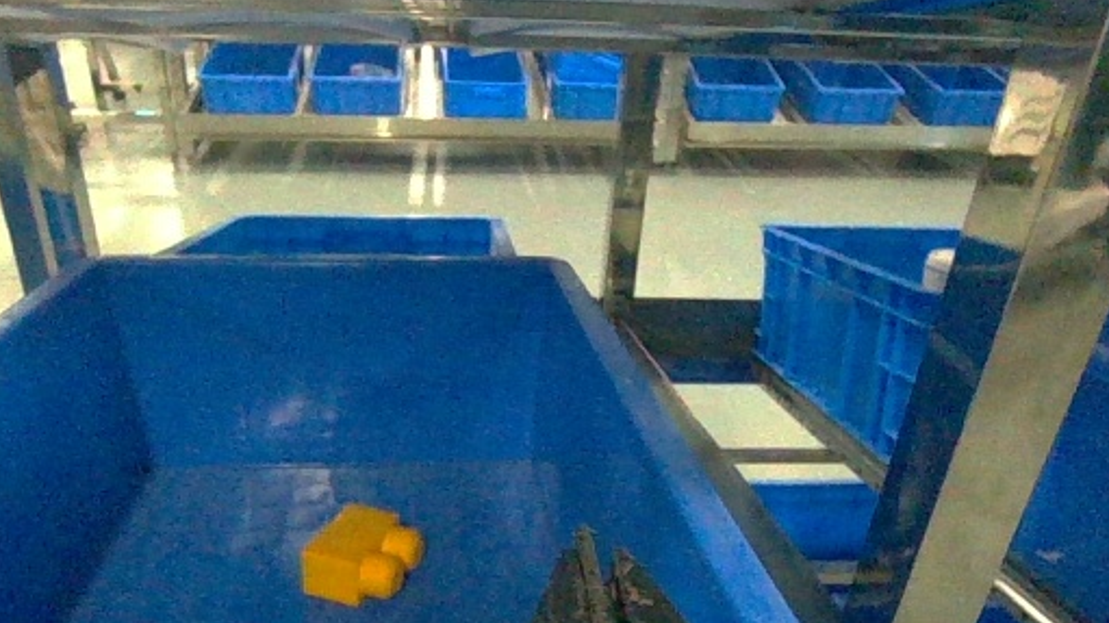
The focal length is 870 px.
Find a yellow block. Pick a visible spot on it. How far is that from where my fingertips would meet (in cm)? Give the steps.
Where the fingertips would meet: at (592, 585), depth ≈ 10.0 cm
Yellow block: at (363, 552), depth ≈ 53.5 cm
Forward = object depth − fingertip depth = 53.5 − 10.0 = 43.5 cm
Right of the fingertips ≈ -10.3 cm
Down from the fingertips ≈ 7.8 cm
Distance = √(forward² + right² + down²) = √(43.5² + (-10.3)² + 7.8²) = 45.4 cm
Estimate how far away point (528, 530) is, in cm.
61.0
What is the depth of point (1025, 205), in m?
0.275
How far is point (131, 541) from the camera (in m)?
0.591
